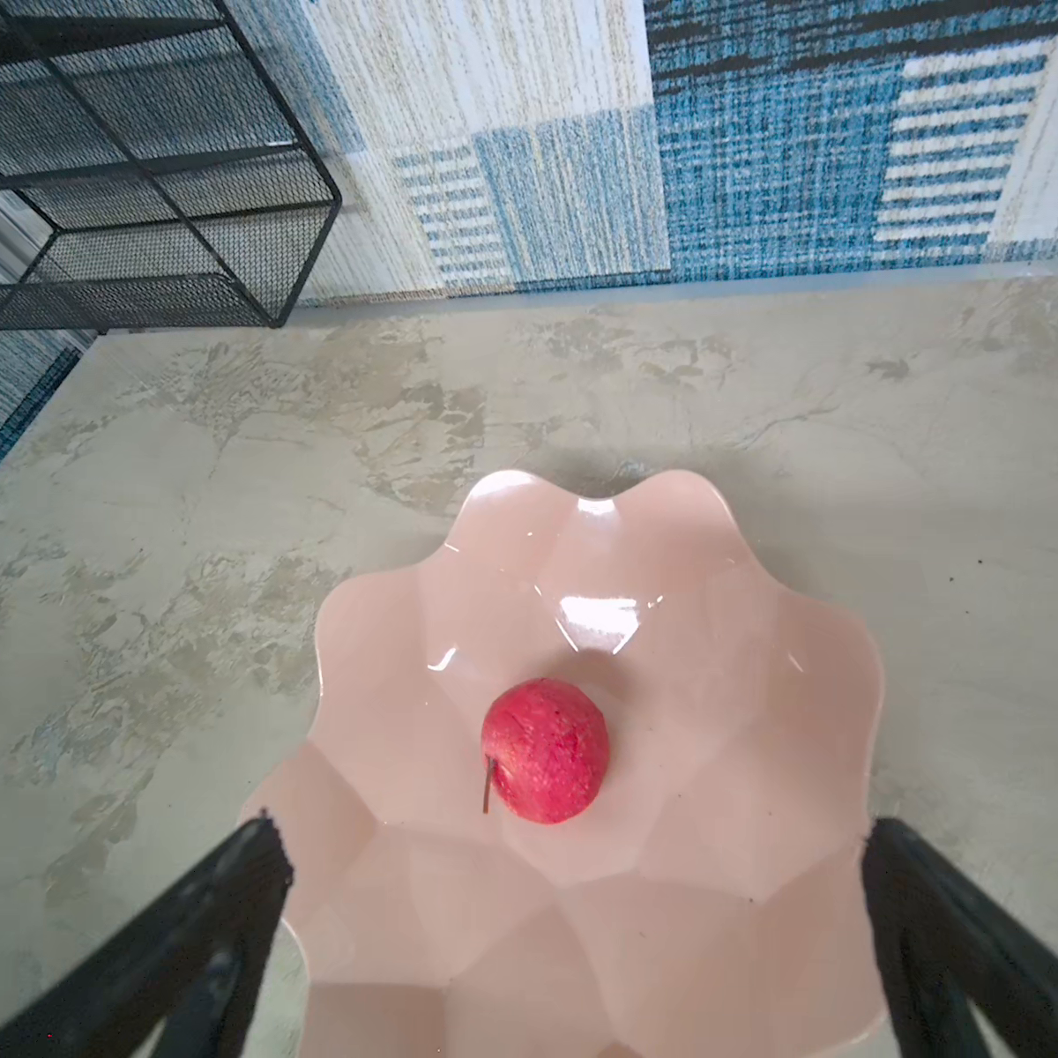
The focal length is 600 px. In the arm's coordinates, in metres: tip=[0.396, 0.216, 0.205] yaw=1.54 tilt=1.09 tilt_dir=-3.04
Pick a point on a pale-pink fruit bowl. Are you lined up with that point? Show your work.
Pale-pink fruit bowl: pixel (662, 927)
Spot straight below the gripper: (677, 922)
Gap right in the picture ≈ -0.006 m
Gap up in the picture ≈ -0.001 m
Picture right, in the arm's axes = (cos(yaw), sin(yaw)) = (cos(1.54), sin(1.54)) = (0.031, 1.000)
Picture up, in the arm's axes = (-sin(yaw), cos(yaw)) = (-1.000, 0.031)
Move = gap right × picture right + gap up × picture up = -0.006 × (0.031, 1.000) + (-0.001) × (-1.000, 0.031) = (0.001, -0.006) m
Goal = tip + move = (0.396, 0.216) + (0.001, -0.006) = (0.397, 0.210) m
Distance to move = √(0.001² + (-0.006)²) = 0.006 m
Lined up (within 0.02 m)? 0.006 < 0.02, so yes
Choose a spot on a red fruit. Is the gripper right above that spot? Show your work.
Red fruit: pixel (544, 725)
Spot straight below the gripper: (677, 922)
Gap right in the picture ≈ -0.043 m
Gap up in the picture ≈ 0.063 m
Picture right, in the arm's axes = (cos(yaw), sin(yaw)) = (cos(1.54), sin(1.54)) = (0.031, 1.000)
Picture up, in the arm's axes = (-sin(yaw), cos(yaw)) = (-1.000, 0.031)
Move = gap right × picture right + gap up × picture up = -0.043 × (0.031, 1.000) + 0.063 × (-1.000, 0.031) = (-0.064, -0.041) m
Goal = tip + move = (0.396, 0.216) + (-0.064, -0.041) = (0.332, 0.175) m
Distance to move = √((-0.064)² + (-0.041)²) = 0.076 m
Lined up (within 0.02 m)? 0.076 ≥ 0.02, so no
